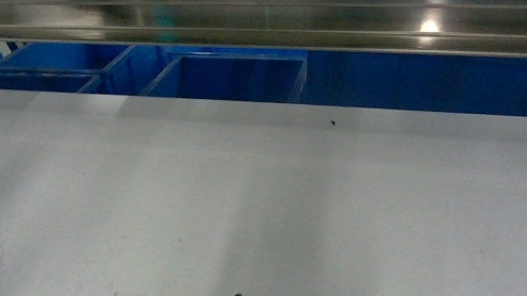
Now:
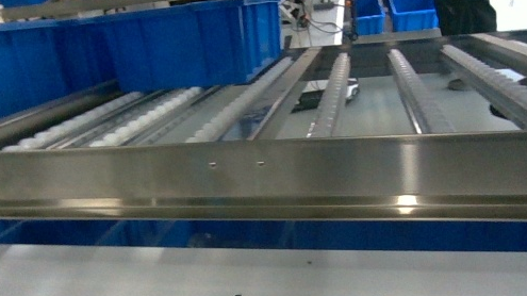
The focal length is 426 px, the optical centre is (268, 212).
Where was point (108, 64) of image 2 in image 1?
out of view
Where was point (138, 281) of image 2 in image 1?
[89, 138]
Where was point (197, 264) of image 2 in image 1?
[172, 119]
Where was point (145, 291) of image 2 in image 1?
[97, 152]
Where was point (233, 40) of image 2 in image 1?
out of view
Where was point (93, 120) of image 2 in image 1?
out of view
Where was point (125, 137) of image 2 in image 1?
out of view
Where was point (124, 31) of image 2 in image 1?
out of view
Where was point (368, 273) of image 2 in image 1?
[418, 140]
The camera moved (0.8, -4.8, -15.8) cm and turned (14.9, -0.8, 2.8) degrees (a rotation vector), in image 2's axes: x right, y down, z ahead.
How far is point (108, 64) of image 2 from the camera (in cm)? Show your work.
Same point in image 1: out of view, so can't triangulate
Estimated depth ~ 104.4 cm
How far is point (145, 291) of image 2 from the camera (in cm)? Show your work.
Same point in image 1: (97, 152)
Lens distortion: small
With the camera's turn undone = (97, 152) rotated by (-14.9, 0.8, -2.8) degrees = (104, 272)
Parallax in x = 104 - 145 = -41 px
Pixels from centre = 104 - 268 = -164 px
Depth = (focal length * move right - pixels from centre * move ahead) / parallax = (426 * 0.8 - (-164) * (-15.8)) / (-41) = (340.8 - 2591.2) / (-41) = -2250.4 / (-41) = 54.9 cm
